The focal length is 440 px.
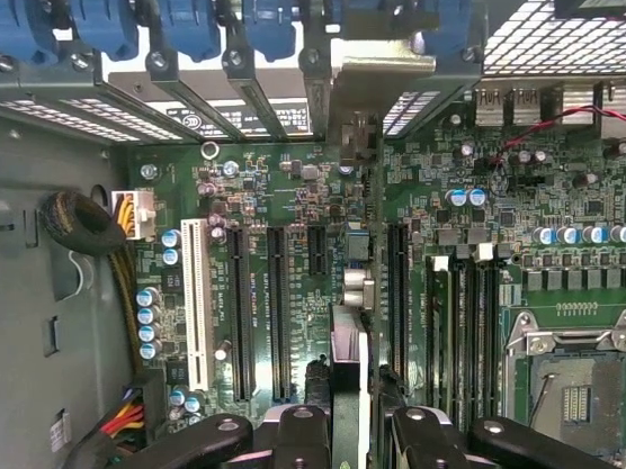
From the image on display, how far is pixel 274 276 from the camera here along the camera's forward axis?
9.04 inches

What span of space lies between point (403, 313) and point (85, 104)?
0.167 metres

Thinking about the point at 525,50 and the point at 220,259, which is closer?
the point at 525,50

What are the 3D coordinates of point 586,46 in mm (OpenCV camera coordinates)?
(96, -66, 151)

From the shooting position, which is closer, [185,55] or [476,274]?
[185,55]

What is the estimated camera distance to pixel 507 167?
22.2cm

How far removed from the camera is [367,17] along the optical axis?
11.1 centimetres

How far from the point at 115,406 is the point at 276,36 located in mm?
178

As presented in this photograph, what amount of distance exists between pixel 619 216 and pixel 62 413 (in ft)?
0.910

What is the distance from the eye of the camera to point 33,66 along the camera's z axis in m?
0.118

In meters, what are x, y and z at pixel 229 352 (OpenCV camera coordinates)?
(-0.043, 0.062, 0.231)

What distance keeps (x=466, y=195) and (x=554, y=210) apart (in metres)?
0.048

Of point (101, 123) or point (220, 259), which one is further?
point (220, 259)

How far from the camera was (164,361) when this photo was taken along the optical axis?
0.233 meters

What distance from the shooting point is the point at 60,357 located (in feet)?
0.591

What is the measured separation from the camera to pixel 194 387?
0.221m

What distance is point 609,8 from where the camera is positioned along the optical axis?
0.305 feet
